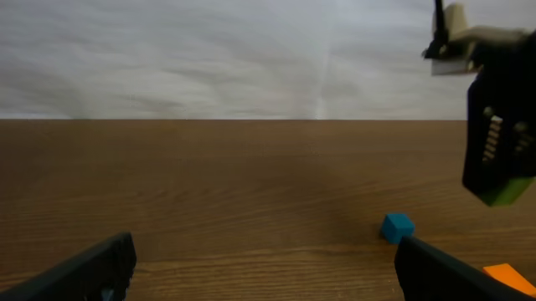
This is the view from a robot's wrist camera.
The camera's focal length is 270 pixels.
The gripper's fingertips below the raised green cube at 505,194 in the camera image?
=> yes
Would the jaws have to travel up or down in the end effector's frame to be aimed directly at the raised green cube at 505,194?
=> down
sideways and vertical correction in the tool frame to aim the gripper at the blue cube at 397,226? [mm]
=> 153 mm right and 155 mm down
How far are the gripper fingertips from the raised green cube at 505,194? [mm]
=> 210 mm
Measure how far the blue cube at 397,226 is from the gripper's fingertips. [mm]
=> 291 mm
